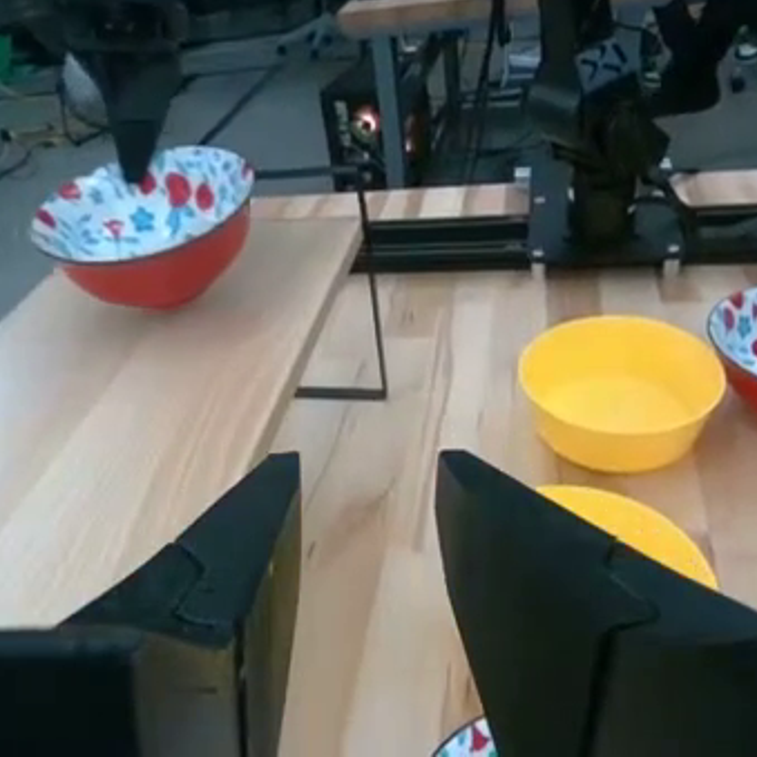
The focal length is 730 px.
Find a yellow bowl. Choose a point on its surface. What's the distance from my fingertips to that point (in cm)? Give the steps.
Where the fingertips would meet: pixel (375, 488), depth ≈ 11.0 cm
Yellow bowl: pixel (619, 374), depth ≈ 49.7 cm
Ahead = object depth - fingertip depth = 49.7 - 11.0 = 38.7 cm
Right of the fingertips ≈ 20.4 cm
Down from the fingertips ≈ -1.1 cm
Total distance = √(ahead² + right² + down²) = √(38.7² + 20.4² + (-1.1)²) = 43.8 cm
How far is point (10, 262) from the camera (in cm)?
295.3
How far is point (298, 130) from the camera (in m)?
3.554
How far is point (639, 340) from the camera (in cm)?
48.4
